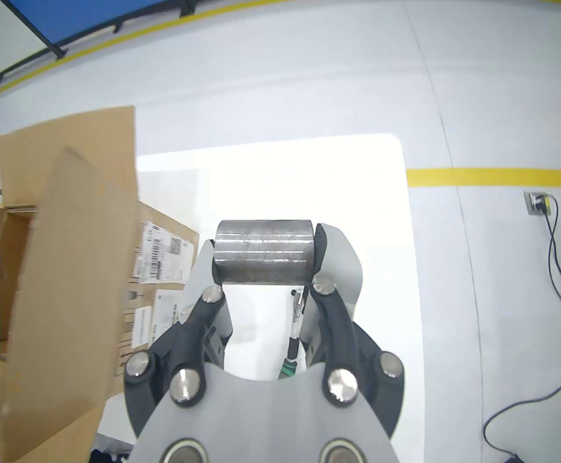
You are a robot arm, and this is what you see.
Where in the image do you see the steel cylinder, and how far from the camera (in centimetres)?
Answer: (264, 242), 11.4cm
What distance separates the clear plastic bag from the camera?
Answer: Not visible.
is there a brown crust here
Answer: No.
